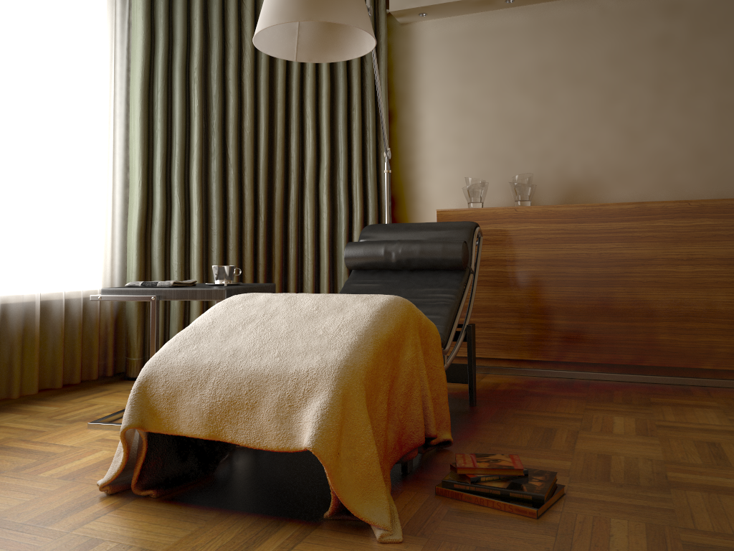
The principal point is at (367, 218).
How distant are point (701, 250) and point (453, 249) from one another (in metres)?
1.29

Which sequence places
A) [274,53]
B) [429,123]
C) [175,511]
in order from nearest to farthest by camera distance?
[175,511], [274,53], [429,123]

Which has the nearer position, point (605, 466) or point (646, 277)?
point (605, 466)

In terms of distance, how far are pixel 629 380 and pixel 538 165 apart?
1328 millimetres

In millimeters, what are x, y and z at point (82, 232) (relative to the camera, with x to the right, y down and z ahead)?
(-1382, 66, 3070)

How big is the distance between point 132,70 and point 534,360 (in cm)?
265

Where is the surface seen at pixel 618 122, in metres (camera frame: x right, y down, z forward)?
(1.45, -0.55, 3.65)

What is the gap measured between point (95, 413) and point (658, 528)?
211 centimetres

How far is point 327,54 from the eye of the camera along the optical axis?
2.54 metres

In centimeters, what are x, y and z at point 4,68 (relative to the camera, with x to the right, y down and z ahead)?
(-155, -64, 271)

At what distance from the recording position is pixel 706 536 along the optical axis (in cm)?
141

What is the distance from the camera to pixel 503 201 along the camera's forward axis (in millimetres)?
3869

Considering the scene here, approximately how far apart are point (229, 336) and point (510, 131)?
8.60 feet

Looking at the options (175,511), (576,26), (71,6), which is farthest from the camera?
(576,26)

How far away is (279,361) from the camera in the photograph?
1.57 m

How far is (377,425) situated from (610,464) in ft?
2.59

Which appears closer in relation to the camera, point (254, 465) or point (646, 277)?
point (254, 465)

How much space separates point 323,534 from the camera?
4.71ft

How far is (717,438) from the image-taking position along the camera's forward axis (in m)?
2.17

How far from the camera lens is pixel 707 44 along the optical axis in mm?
3501

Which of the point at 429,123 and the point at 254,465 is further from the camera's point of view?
the point at 429,123

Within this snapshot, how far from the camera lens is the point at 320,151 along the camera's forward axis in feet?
12.5

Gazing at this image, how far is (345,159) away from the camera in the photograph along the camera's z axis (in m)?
3.82
